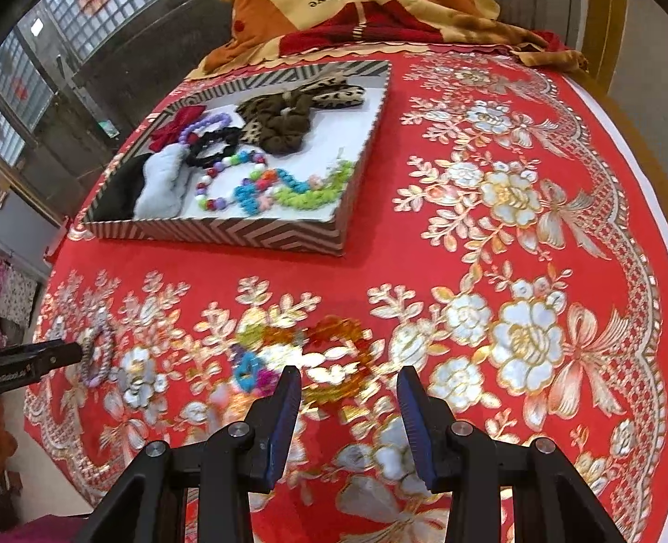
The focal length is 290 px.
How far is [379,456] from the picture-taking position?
0.119 meters

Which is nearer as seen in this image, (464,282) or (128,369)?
(464,282)

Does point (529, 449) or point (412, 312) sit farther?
point (412, 312)

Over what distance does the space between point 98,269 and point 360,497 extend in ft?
1.088

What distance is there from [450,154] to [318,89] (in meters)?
0.145

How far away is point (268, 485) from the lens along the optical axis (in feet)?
0.192

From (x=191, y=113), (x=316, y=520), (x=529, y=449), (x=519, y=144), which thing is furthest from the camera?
(x=191, y=113)

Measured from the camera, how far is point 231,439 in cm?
6.7

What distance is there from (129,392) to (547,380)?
28.2 cm

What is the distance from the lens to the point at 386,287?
6.37 inches

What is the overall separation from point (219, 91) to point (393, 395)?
0.402m

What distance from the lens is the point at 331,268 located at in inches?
6.91

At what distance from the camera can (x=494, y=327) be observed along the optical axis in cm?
13.7

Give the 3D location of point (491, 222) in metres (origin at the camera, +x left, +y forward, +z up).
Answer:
(-0.103, 0.167, 0.034)

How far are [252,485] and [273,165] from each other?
23.0 centimetres

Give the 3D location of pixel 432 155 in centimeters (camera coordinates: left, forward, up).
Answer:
(-7.7, 20.7, 9.5)

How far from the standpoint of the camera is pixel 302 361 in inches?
5.97

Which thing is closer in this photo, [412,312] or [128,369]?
[412,312]

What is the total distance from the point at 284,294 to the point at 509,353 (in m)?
0.136

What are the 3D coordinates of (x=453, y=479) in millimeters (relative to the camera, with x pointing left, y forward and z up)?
(-31, 56, -54)

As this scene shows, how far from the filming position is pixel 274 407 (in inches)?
3.40

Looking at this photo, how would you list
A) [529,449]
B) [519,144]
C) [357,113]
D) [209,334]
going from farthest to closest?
[357,113] > [519,144] > [209,334] > [529,449]

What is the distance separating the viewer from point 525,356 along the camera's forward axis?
0.124 m
